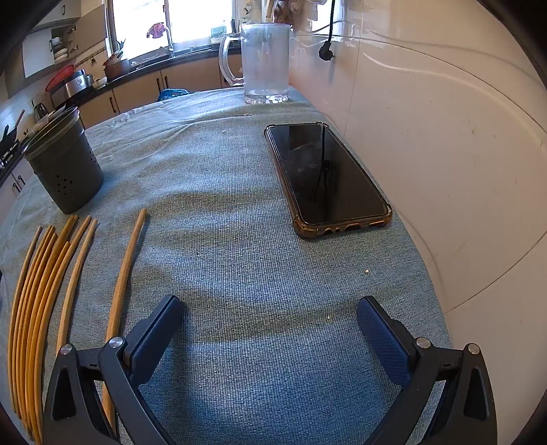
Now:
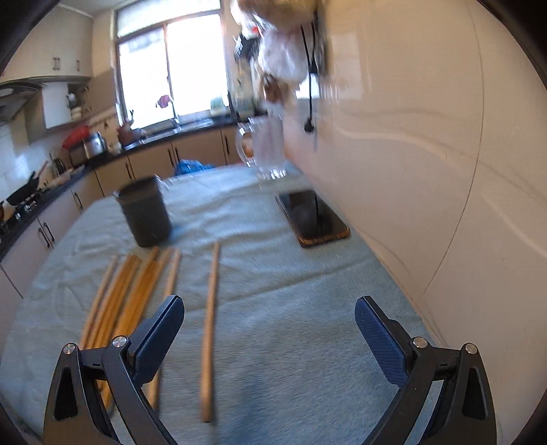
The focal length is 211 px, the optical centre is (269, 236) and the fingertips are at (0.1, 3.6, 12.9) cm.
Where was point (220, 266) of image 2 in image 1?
[136, 263]
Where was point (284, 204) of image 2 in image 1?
[278, 143]
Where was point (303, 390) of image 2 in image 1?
out of view
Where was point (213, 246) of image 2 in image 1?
[138, 217]
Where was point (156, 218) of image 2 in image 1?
[74, 171]
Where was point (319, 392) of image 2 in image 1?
out of view
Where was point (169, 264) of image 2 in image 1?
[78, 247]
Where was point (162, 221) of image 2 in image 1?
[86, 174]
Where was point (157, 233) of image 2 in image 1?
[74, 194]
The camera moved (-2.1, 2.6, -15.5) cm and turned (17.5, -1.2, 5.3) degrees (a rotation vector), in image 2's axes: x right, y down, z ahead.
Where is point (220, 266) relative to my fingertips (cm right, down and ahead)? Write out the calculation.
In image 1: (136, 263)
Lens distortion: too large to triangulate
Depth ≈ 27.0 cm
Right of the camera = (x - centre x) · depth / focal length = (220 - 269) · 27.0 / 211 = -6.3 cm
Down from the camera = (y - centre y) · depth / focal length = (266 - 236) · 27.0 / 211 = 3.8 cm
Offset = (right, down, depth) - fingertips = (-6.3, 3.8, 27.0) - (0.1, 3.6, 12.9) = (-6.4, 0.2, 14.1) cm
Between the fingers? no
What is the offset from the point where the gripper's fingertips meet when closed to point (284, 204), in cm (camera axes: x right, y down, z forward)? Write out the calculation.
In image 1: (278, 143)
Lens distortion: small
Without the rotation = (278, 143) rotated by (-17.5, 1.2, -5.3) degrees = (276, 212)
Parallax in x = 276 - 284 = -8 px, too small to triangulate
Depth ≈ 38.0 cm
Right of the camera = (x - centre x) · depth / focal length = (284 - 269) · 38.0 / 211 = 2.7 cm
Down from the camera = (y - centre y) · depth / focal length = (204 - 236) · 38.0 / 211 = -5.8 cm
Offset = (right, down, depth) - fingertips = (2.7, -5.8, 38.0) - (0.1, 3.6, 12.9) = (2.6, -9.4, 25.1) cm
Between the fingers? no
